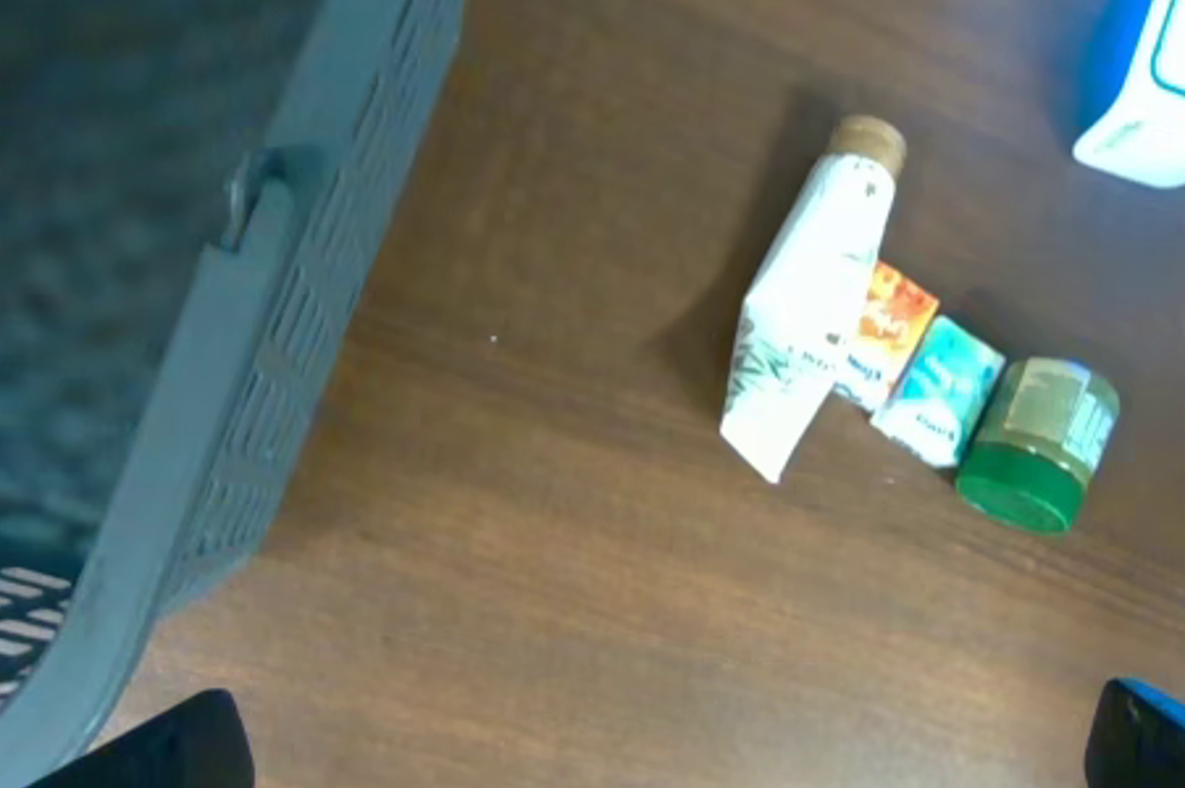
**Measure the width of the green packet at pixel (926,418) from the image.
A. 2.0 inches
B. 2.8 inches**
A

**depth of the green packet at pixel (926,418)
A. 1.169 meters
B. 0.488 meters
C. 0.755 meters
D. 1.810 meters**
B

